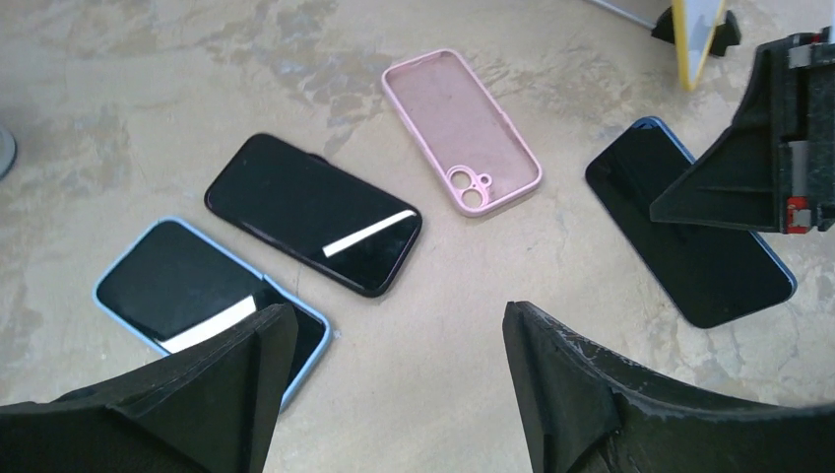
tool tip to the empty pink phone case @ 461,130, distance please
9.2 inches
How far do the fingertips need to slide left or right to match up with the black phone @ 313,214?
left by 2.8 inches
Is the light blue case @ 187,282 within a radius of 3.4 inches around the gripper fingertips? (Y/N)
N
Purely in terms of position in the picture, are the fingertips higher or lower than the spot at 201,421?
higher
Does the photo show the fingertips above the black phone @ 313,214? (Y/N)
N
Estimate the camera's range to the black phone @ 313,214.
12.0 inches
